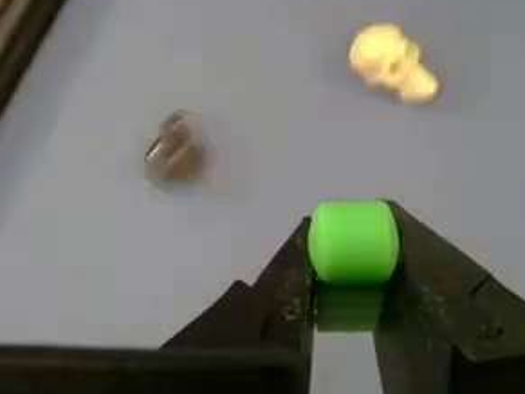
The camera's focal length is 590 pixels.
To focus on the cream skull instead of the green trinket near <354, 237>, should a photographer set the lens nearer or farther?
farther
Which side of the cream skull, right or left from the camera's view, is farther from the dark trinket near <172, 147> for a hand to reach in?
right
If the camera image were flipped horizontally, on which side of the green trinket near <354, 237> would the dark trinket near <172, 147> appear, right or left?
right
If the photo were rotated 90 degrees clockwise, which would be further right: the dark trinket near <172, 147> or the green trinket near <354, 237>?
the dark trinket
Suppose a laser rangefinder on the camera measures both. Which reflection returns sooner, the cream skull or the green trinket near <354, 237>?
the green trinket
